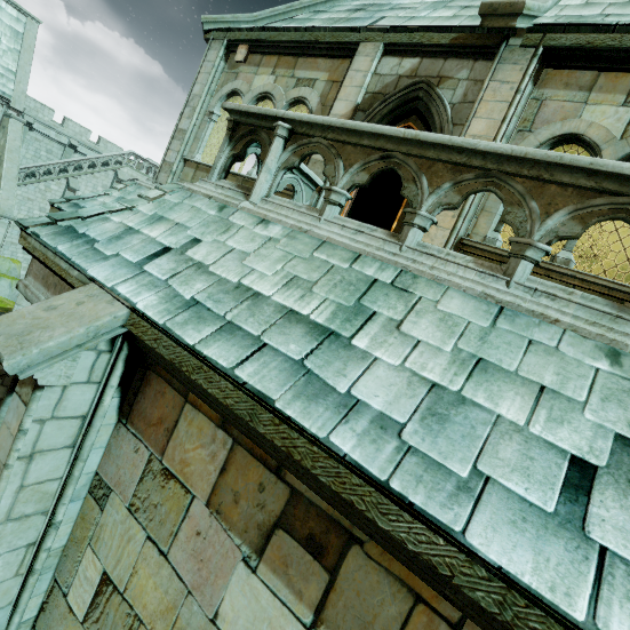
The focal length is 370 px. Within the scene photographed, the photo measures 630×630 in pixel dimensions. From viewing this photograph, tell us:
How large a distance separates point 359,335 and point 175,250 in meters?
2.33

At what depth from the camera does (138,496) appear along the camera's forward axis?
3.48 meters

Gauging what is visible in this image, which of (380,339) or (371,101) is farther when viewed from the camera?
(371,101)

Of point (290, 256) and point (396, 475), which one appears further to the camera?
point (290, 256)

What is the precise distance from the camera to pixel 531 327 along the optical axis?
2660 millimetres

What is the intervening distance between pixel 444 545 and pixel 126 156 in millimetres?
37823

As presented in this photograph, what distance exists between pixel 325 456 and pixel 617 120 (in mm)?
5796

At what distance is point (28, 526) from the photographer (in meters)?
3.57

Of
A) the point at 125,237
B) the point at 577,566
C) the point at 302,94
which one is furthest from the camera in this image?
the point at 302,94

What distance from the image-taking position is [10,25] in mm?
24198

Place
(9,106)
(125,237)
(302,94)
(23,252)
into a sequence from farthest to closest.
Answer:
(23,252) > (9,106) > (302,94) > (125,237)

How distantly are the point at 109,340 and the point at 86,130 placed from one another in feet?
132

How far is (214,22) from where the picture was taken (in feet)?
28.8

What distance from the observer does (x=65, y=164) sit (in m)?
28.8

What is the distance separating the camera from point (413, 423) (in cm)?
228

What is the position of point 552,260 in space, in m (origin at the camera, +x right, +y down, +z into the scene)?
(3.22, -0.75, 4.91)

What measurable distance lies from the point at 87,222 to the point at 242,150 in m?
2.19

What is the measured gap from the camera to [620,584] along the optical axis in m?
1.64

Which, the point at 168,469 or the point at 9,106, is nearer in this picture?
the point at 168,469

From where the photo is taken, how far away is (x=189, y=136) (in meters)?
8.88

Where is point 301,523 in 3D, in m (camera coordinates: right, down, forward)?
(-0.10, 1.48, 2.64)

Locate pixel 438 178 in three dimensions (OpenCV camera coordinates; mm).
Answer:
(1179, -1300, 3457)

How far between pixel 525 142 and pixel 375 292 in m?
4.04
